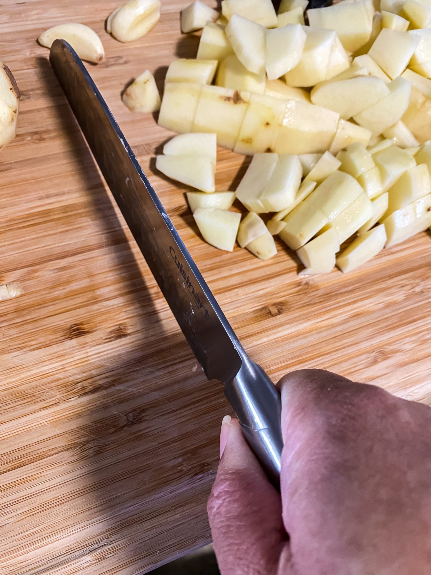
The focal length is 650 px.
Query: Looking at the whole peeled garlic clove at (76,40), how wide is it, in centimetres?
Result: approximately 1.5 cm
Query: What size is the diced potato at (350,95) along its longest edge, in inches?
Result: approximately 1.7 in
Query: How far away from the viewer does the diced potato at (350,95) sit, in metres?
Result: approximately 0.369 m
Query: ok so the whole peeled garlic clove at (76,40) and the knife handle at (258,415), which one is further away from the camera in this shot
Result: the whole peeled garlic clove
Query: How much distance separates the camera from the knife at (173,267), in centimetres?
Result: approximately 29.2 cm
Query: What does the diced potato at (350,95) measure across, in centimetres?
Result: approximately 2.0 cm
